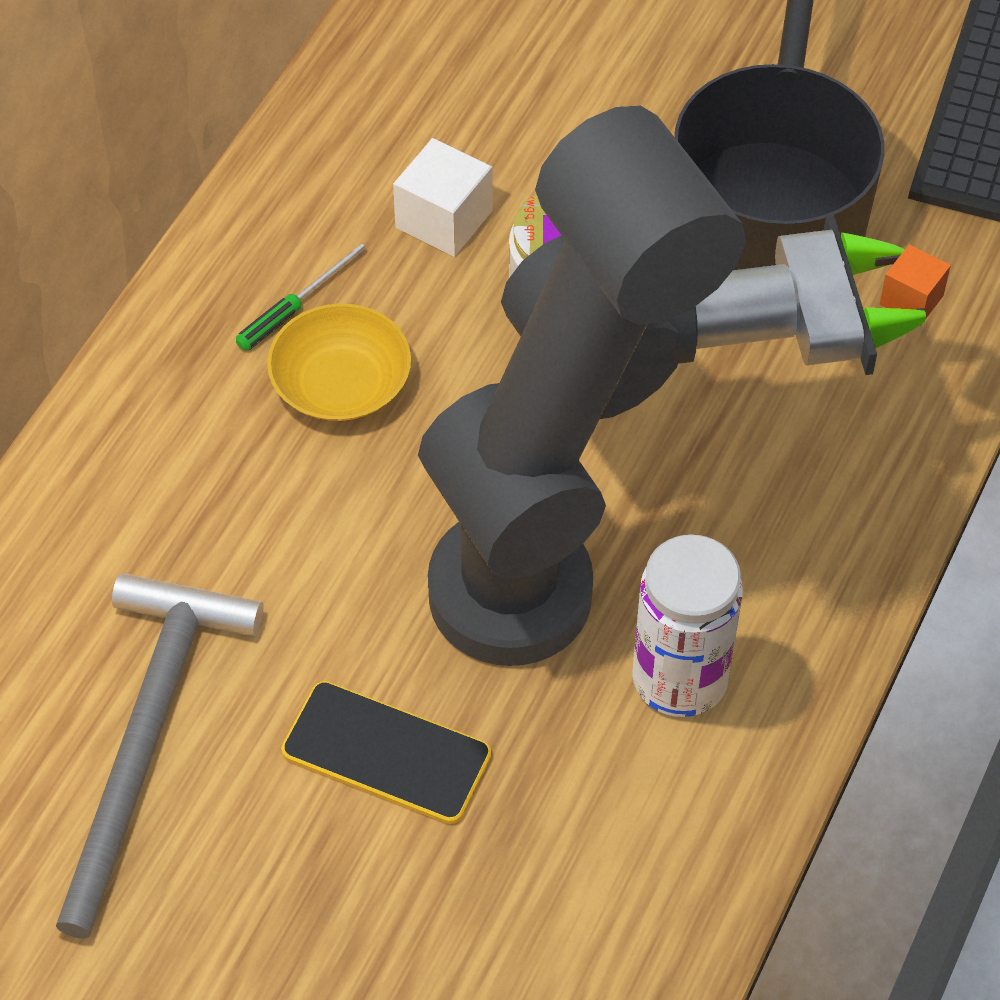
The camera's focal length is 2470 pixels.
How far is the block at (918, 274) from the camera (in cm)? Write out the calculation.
Real span ~ 4.4 cm
Opposite edges: (902, 308), (929, 254)
Apparent span = sqrt((929 - 902)**2 + (308 - 254)**2) = 60 px
Depth = focal length * real span / apparent span = 2470 * 4.4 / 60 = 181.1 cm
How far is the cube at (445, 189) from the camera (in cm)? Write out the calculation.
Real span ~ 8.0 cm
Opposite edges: (421, 240), (464, 153)
Apparent span = sqrt((464 - 421)**2 + (240 - 153)**2) = 97 px
Depth = focal length * real span / apparent span = 2470 * 8.0 / 97 = 203.7 cm
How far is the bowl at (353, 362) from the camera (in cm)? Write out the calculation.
Real span ~ 11.3 cm
Opposite edges: (267, 362), (410, 362)
Apparent span = 410 - 267 = 143 px
Depth = focal length * real span / apparent span = 2470 * 11.3 / 143 = 195.2 cm
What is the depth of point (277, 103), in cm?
214.1
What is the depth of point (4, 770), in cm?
178.8
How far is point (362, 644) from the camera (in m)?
1.85
